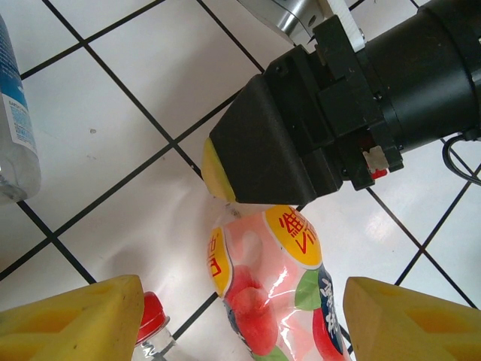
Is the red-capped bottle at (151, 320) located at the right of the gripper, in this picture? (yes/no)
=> No
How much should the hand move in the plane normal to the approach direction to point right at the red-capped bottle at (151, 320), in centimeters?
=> It's 4.7 cm to the left and 6.1 cm down in the gripper's frame.
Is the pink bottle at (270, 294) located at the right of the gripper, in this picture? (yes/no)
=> Yes
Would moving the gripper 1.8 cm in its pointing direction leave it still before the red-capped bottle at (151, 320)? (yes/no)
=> Yes
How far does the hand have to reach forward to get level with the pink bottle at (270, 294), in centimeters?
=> Estimated 4.0 cm.
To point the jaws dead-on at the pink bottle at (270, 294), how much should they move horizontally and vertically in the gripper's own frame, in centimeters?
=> To line the gripper up with the pink bottle at (270, 294) in its own frame, it should move 1.4 cm to the right and 4.5 cm down.
